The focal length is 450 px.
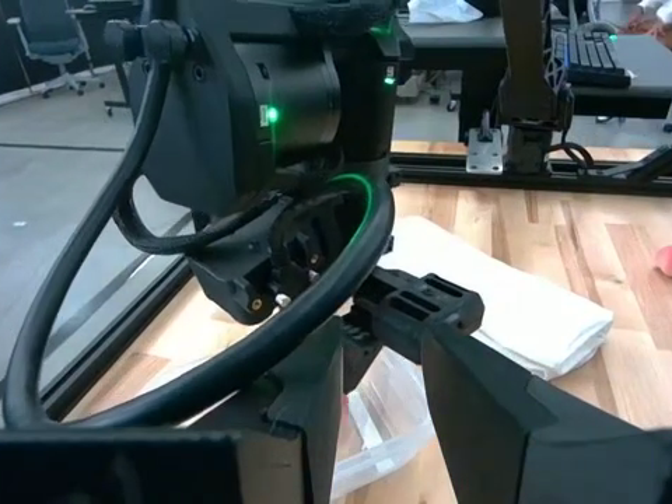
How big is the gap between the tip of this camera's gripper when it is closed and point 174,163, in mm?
105

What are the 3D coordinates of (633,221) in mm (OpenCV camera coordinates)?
(357, -36, 537)

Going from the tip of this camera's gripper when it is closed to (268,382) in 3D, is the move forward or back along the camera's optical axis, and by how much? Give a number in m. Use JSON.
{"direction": "back", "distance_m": 0.038}

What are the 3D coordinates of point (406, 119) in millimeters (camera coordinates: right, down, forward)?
(547, -1024, 3514)

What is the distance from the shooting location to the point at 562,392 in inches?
2.66

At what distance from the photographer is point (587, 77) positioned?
0.804 meters

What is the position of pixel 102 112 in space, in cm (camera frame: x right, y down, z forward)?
(-223.0, -133.1, 434.2)

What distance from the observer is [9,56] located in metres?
4.494

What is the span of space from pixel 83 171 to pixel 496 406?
141.71 inches

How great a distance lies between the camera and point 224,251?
0.689 ft

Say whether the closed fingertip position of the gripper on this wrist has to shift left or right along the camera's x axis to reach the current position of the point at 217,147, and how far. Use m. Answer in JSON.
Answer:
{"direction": "left", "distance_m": 0.051}

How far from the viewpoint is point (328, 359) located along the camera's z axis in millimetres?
80

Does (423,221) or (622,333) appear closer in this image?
(622,333)

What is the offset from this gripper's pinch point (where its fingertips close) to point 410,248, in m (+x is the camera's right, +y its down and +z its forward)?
(0.065, -0.024, 0.355)

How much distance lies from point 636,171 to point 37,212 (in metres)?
2.989

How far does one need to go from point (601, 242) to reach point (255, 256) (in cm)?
44.8

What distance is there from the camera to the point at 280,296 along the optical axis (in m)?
0.207

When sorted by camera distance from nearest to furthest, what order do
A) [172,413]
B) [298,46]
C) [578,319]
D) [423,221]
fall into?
[172,413], [298,46], [578,319], [423,221]

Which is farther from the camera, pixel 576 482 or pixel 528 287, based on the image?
pixel 528 287

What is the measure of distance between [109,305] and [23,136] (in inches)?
113.99

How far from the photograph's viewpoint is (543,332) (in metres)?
0.348

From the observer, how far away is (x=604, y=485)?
0.141 ft

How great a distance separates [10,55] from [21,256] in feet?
11.263

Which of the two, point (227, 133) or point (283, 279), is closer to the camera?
point (227, 133)

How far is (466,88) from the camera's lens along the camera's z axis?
2.923ft

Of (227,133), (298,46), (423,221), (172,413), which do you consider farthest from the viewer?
(423,221)

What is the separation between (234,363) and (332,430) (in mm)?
22
